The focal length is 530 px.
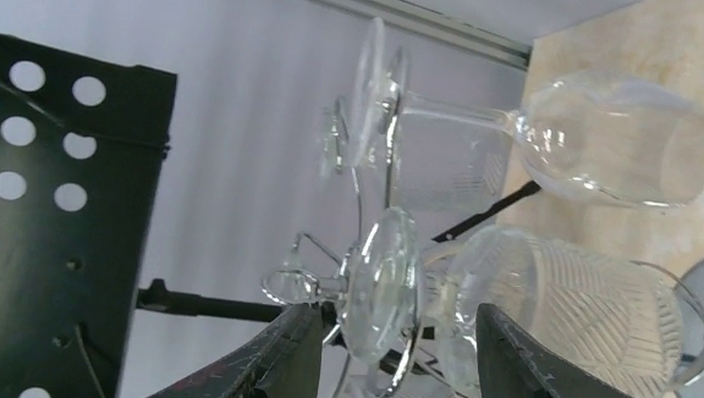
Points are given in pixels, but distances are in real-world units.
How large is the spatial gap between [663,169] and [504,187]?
517 millimetres

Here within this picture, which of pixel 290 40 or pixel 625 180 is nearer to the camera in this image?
pixel 625 180

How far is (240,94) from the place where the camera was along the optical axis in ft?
2.349

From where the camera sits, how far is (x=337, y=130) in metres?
0.338

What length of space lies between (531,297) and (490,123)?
0.110 metres

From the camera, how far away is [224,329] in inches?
28.70

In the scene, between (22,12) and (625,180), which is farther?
(22,12)

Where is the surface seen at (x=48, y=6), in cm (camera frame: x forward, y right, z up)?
(66.1, -34.6, 21.9)

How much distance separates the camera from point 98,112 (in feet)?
1.463

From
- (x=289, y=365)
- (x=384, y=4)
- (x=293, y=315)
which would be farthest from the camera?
(x=384, y=4)

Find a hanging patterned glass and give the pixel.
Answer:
(379, 283)

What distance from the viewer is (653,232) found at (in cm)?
48.0

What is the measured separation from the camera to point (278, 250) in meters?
0.737

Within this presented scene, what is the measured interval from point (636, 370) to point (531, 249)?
70 millimetres

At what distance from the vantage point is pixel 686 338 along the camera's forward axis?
39.7cm

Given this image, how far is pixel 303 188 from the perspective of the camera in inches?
29.18

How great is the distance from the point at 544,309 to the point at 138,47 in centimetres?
62.6

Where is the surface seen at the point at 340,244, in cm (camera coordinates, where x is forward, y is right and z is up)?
(75.6, -1.5, -6.6)
